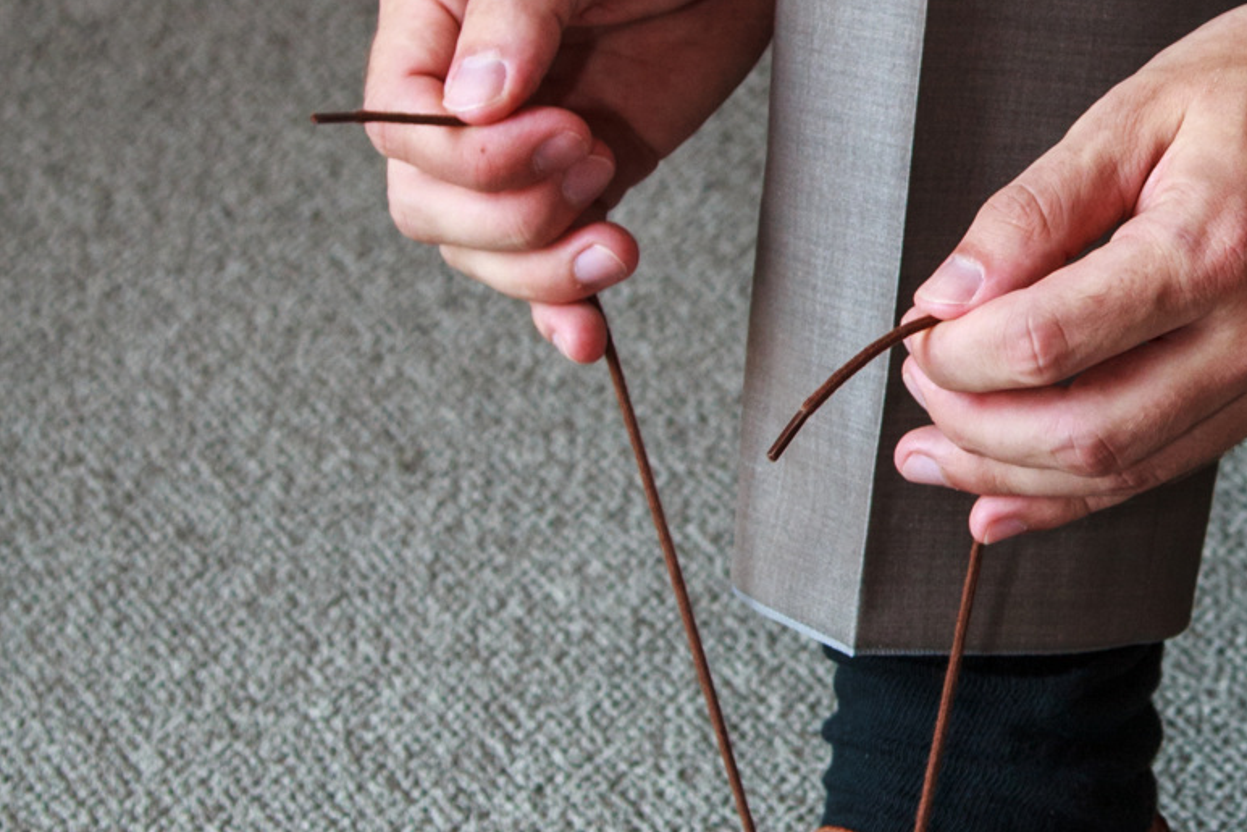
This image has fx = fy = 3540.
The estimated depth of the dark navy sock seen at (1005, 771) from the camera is 87.6 centimeters.
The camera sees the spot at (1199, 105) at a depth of 74.3 centimeters.
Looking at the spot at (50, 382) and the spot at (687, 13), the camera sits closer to the spot at (687, 13).
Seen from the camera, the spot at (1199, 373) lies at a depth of 75.8 centimeters.
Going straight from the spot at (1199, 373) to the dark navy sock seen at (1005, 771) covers 14.8 centimeters.
